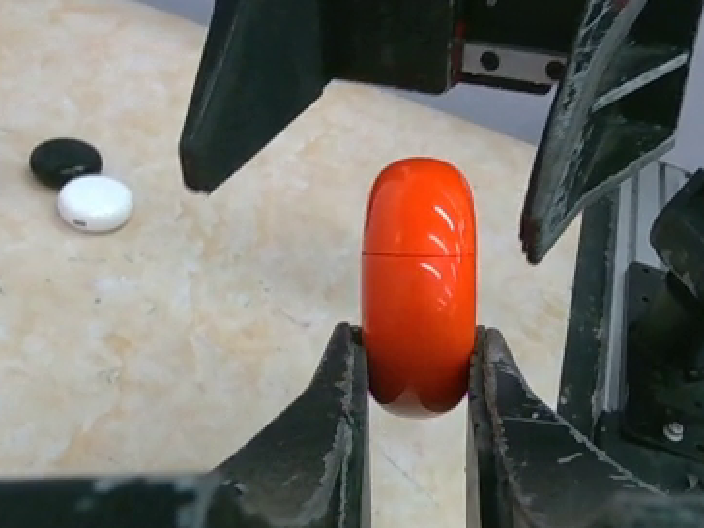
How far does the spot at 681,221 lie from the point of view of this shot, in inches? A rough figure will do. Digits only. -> 19
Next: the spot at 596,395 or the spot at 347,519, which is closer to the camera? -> spot at 347,519
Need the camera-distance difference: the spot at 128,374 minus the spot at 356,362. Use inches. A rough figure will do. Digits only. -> 13
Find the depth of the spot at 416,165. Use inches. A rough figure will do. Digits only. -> 5
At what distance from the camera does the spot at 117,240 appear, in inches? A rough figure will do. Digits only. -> 21
